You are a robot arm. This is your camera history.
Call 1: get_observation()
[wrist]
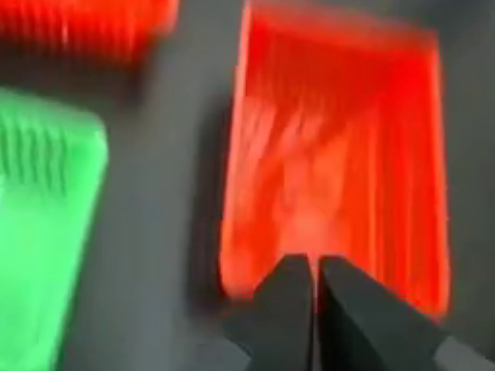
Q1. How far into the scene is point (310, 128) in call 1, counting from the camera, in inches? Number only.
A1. 14.8

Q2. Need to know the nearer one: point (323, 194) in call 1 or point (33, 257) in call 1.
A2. point (33, 257) in call 1

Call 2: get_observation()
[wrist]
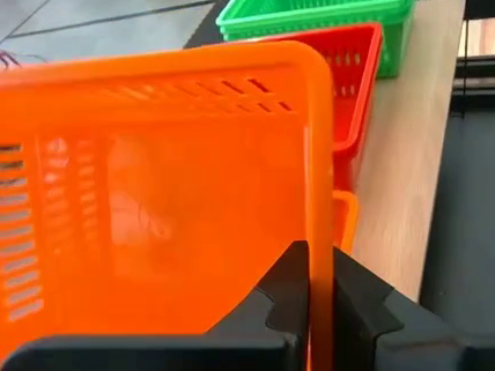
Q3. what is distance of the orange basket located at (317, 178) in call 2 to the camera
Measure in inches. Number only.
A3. 3.0

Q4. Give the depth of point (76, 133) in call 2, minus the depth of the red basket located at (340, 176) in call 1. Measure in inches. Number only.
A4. -7.0

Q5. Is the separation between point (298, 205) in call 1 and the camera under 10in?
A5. No

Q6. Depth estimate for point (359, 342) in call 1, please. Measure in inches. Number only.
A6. 3.0

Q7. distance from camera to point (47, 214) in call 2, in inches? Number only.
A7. 7.9

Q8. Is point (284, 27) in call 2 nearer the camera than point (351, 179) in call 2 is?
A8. No

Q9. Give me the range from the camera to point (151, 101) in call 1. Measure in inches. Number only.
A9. 14.1

